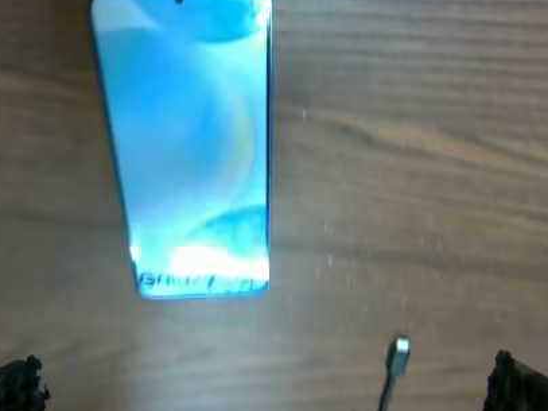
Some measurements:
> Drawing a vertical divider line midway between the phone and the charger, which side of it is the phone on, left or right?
Left.
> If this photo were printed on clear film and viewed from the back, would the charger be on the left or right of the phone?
Left.
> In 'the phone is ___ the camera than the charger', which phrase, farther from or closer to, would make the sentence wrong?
Farther from.
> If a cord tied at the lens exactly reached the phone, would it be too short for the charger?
Yes.
